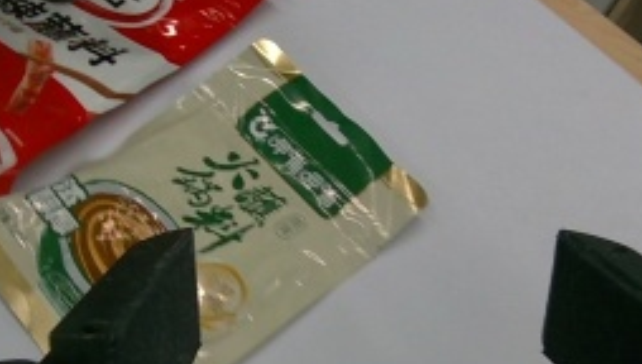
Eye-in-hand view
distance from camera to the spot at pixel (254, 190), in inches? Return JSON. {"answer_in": 10.3}
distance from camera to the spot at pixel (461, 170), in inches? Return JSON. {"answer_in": 12.2}
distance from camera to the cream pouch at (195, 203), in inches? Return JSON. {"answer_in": 9.7}
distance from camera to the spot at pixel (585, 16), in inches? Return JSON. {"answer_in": 19.2}
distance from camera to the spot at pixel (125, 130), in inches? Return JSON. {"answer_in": 10.9}
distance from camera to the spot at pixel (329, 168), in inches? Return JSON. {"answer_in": 11.0}
